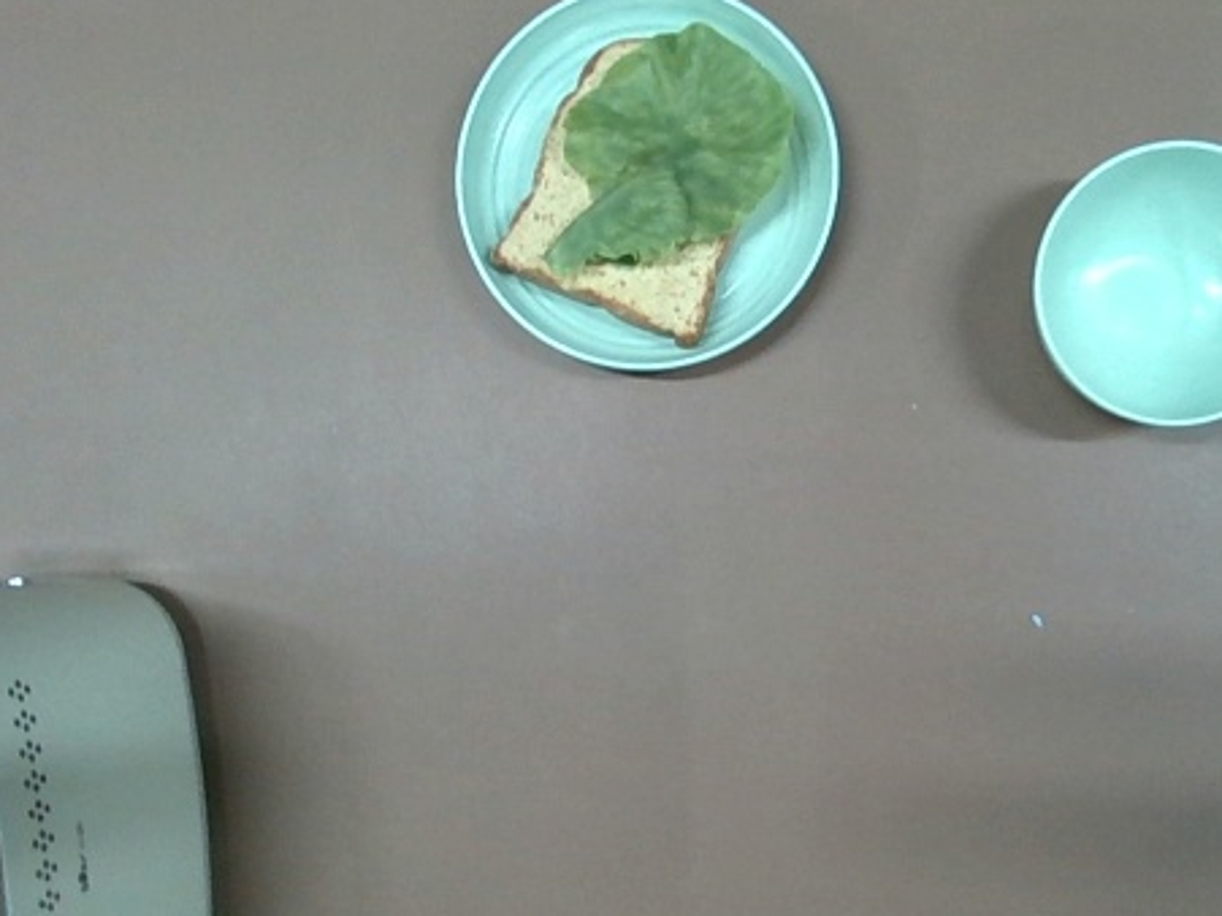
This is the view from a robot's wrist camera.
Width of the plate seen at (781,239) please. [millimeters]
201 millimeters or so.

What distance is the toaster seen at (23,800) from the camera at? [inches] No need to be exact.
Estimated at 18 inches.

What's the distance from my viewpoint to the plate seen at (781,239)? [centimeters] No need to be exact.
Depth: 56 centimeters.

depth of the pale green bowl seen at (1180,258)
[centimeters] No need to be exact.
54 centimeters, roughly.

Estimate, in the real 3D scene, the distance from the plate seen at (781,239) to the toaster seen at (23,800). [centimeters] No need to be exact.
Close to 45 centimeters.

